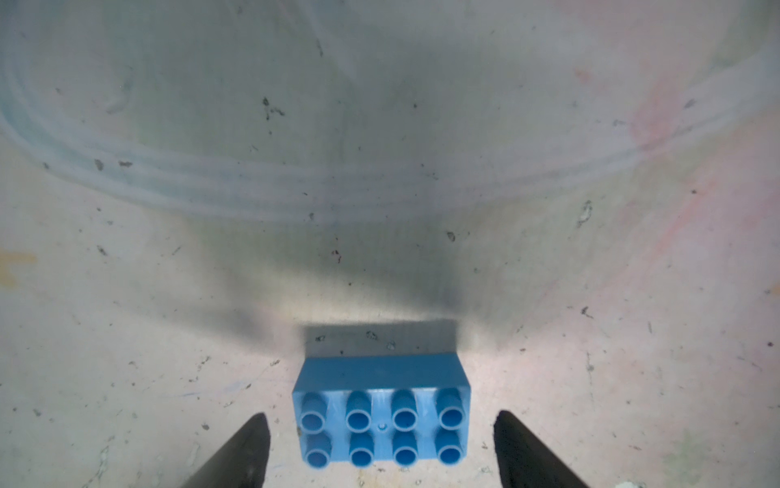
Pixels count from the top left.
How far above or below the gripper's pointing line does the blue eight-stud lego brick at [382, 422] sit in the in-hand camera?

0.3 inches down

